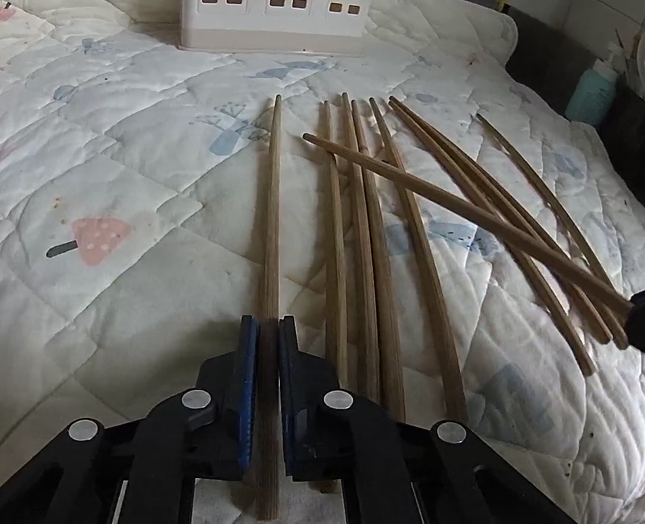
Input: What is the true 3D distance from the surface at (546,197) to the surface at (513,398)? Tell me briefly.
Output: Just about 17.4 cm.
Input: camera to the surface at (306,47) distance pls
Tell me briefly.
Output: Depth: 31.8 cm.
Input: Determine whether the surface at (43,347) is located at a distance greater than 6.8 cm from the camera. Reply YES or NO.
Output: YES.
Input: how far is the surface at (357,206) from the surface at (43,347) in real life
Tell me briefly.
Output: I'd say 15.1 cm.
Input: Distance from camera to the surface at (512,418): does it exceed 31 cm? Reply YES or NO.
Output: NO.
Input: What is the direct line distance between the surface at (306,47) and the surface at (512,418)? Tell me briefly.
Output: approx 34.6 cm
